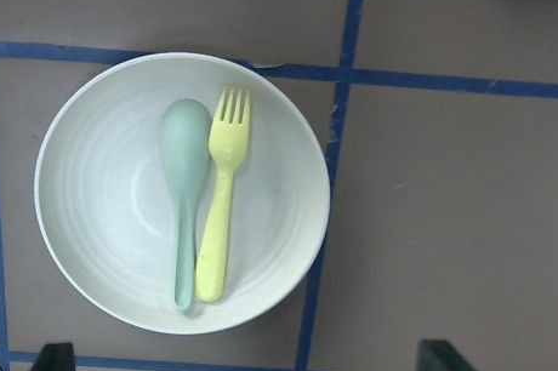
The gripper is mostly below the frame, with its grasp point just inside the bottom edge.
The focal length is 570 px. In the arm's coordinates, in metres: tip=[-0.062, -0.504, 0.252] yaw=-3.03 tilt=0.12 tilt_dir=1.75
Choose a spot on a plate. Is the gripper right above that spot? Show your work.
Plate: pixel (103, 206)
Where the gripper would land: (224, 162)
Offset right in the picture: about -0.087 m
Offset up in the picture: about -0.034 m
Picture right, in the arm's axes = (cos(yaw), sin(yaw)) = (cos(-3.03), sin(-3.03)) = (-0.994, -0.111)
Picture up, in the arm's axes = (-sin(yaw), cos(yaw)) = (0.111, -0.994)
Move = offset right * picture right + offset up * picture up = -0.087 * (-0.994, -0.111) + (-0.034) * (0.111, -0.994) = (0.083, 0.043) m
Target = tip + move = (-0.062, -0.504) + (0.083, 0.043) = (0.021, -0.461) m
Length of the move = sqrt(0.083^2 + 0.043^2) = 0.093 m
Lined up (within 0.02 m)? 0.093 >= 0.02, so no
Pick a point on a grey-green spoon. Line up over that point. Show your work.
Grey-green spoon: pixel (187, 118)
Where the gripper would land: (224, 162)
Offset right in the picture: about -0.025 m
Offset up in the picture: about 0.028 m
Picture right, in the arm's axes = (cos(yaw), sin(yaw)) = (cos(-3.03), sin(-3.03)) = (-0.994, -0.111)
Picture up, in the arm's axes = (-sin(yaw), cos(yaw)) = (0.111, -0.994)
Move = offset right * picture right + offset up * picture up = -0.025 * (-0.994, -0.111) + 0.028 * (0.111, -0.994) = (0.028, -0.025) m
Target = tip + move = (-0.062, -0.504) + (0.028, -0.025) = (-0.034, -0.529) m
Length of the move = sqrt(0.028^2 + (-0.025)^2) = 0.038 m
Lined up before the move (within 0.02 m)? 0.038 >= 0.02, so no
